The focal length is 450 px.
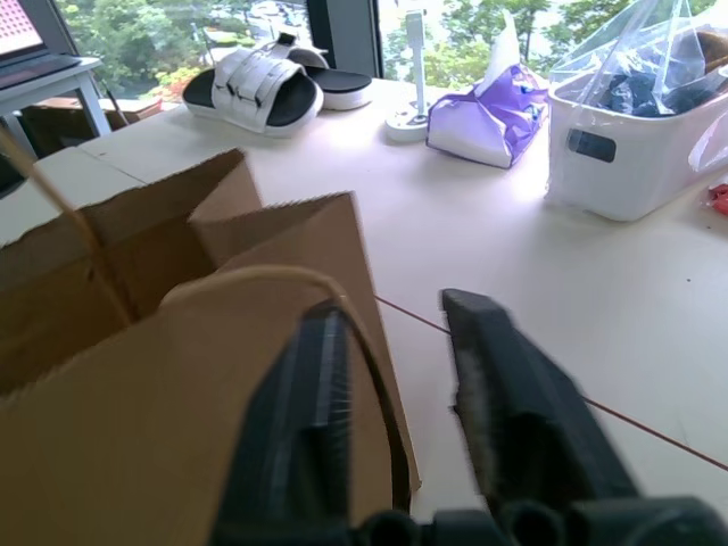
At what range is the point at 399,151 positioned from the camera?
0.499 metres

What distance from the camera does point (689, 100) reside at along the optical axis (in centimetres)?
32.2

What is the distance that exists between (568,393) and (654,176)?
1.100 feet

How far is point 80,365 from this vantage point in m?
0.094

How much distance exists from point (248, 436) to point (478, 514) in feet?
0.109

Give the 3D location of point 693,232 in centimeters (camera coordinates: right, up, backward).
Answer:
(24.6, 3.1, -32.6)

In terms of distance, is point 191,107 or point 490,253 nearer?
point 490,253

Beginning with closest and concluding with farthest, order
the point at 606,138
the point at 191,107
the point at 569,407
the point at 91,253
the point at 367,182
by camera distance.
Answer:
1. the point at 569,407
2. the point at 91,253
3. the point at 606,138
4. the point at 367,182
5. the point at 191,107

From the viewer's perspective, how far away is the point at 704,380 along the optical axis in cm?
23.8

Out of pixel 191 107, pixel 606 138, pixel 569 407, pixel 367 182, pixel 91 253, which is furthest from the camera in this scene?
pixel 191 107

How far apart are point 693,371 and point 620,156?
15.6 cm

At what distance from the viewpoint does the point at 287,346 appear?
3.24 inches

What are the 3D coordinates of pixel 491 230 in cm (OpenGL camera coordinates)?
(10.8, 3.6, -36.5)

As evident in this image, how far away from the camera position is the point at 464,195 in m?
0.412

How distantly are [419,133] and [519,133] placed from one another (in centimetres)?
11.4

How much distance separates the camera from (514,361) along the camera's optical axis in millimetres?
74

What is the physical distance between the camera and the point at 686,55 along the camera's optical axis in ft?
1.080

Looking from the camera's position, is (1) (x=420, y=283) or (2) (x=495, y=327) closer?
(2) (x=495, y=327)

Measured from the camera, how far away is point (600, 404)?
236mm

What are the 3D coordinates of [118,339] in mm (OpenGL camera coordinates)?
(-51, -14, -94)

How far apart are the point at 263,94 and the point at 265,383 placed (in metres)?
0.553

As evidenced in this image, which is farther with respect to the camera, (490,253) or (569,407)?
(490,253)

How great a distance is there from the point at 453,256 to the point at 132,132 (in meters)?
0.567
